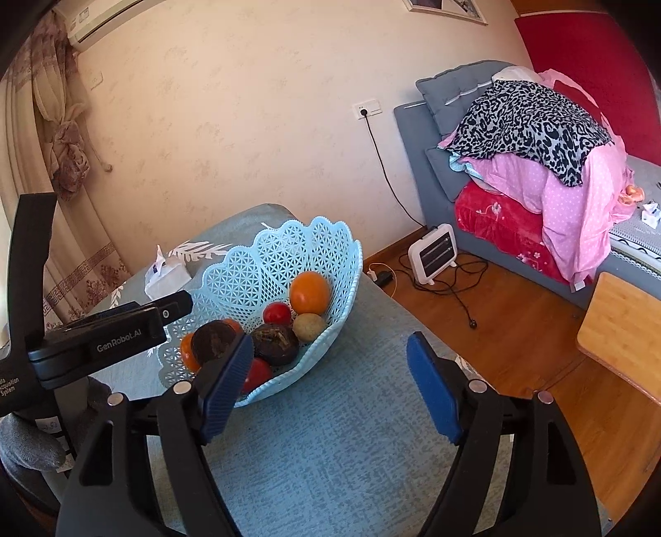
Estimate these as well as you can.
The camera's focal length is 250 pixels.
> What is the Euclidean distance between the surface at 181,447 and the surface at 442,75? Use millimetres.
Approx. 1681 mm
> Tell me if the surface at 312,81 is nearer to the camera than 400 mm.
No
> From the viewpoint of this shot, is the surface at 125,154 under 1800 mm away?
Yes
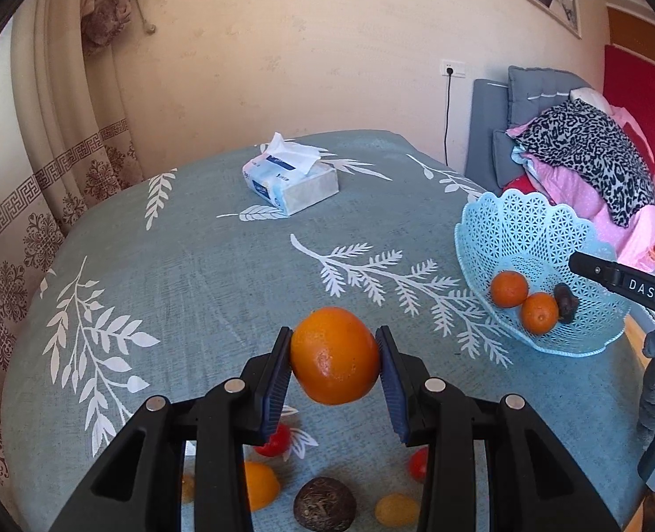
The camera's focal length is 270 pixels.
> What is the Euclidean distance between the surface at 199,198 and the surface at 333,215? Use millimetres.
Approx. 234 mm
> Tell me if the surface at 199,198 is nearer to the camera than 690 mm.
Yes
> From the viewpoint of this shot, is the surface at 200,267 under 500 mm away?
Yes
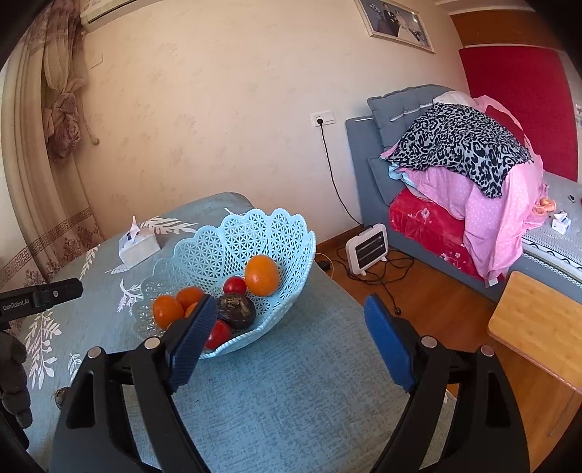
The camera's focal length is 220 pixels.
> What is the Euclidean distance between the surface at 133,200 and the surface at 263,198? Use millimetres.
Approx. 784 mm
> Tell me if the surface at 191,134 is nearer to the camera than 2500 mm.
Yes
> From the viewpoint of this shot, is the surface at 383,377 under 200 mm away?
Yes
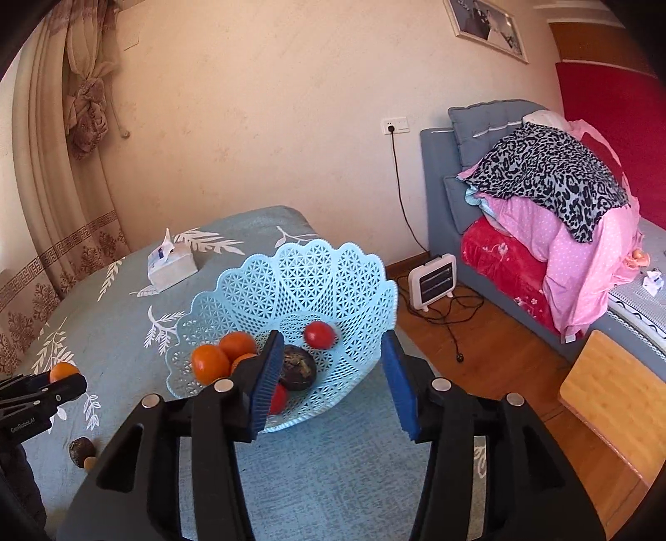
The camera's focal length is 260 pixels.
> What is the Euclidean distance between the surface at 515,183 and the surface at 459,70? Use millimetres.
Approx. 963 mm
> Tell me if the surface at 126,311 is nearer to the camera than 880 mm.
Yes
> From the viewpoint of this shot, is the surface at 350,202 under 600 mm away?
No
